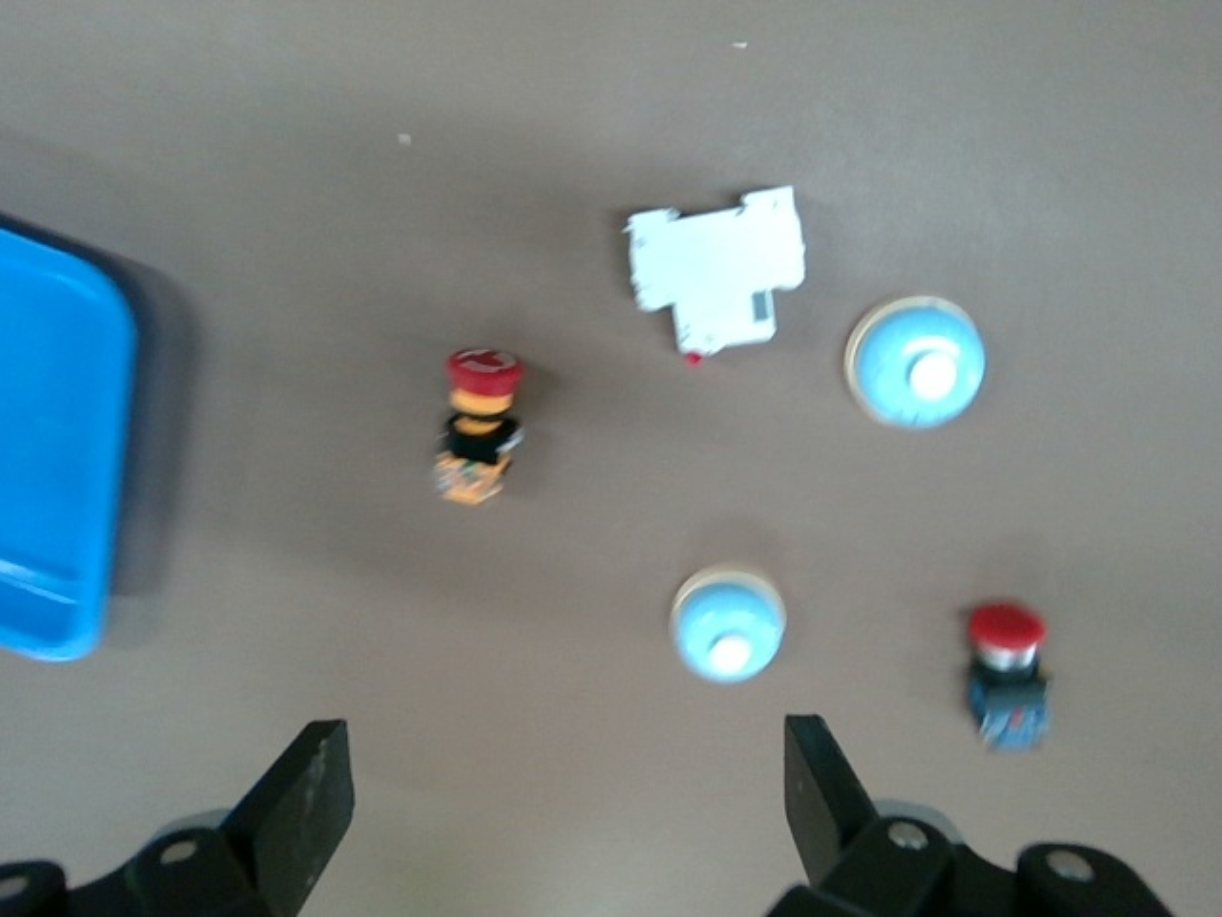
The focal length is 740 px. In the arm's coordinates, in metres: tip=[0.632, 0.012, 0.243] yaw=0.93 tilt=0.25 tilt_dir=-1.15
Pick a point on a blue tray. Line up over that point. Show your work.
Blue tray: pixel (65, 316)
Going straight down, the gripper lands at: (649, 417)
Error right in the picture ≈ -0.327 m
Error up in the picture ≈ 0.054 m
Picture right, in the arm's axes = (cos(yaw), sin(yaw)) = (cos(0.93), sin(0.93)) = (0.598, 0.802)
Picture up, in the arm's axes = (-sin(yaw), cos(yaw)) = (-0.802, 0.598)
Move = error right × picture right + error up × picture up = -0.327 × (0.598, 0.802) + 0.054 × (-0.802, 0.598) = (-0.239, -0.230) m
Target = tip + move = (0.632, 0.012) + (-0.239, -0.230) = (0.393, -0.218) m
Length of the move = √((-0.239)² + (-0.230)²) = 0.332 m
Lined up before moving (within 0.02 m)? 0.332 ≥ 0.02, so no
